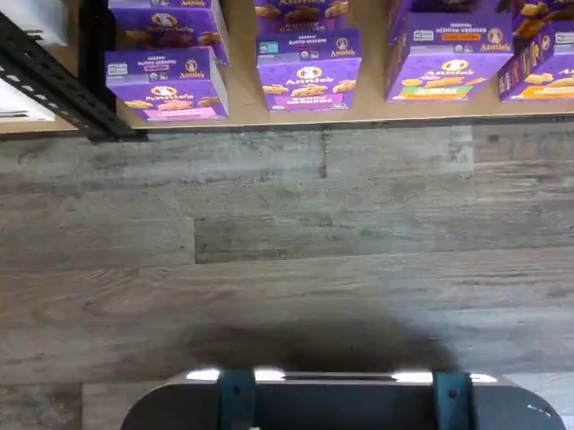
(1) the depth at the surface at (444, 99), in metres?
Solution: 0.893
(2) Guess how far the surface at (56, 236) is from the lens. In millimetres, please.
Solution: 970
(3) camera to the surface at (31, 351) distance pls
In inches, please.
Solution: 37.2
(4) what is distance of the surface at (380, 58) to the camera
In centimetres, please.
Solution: 91.8
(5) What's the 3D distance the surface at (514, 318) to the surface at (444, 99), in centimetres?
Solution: 38.9
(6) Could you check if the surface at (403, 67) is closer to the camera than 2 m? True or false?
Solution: true
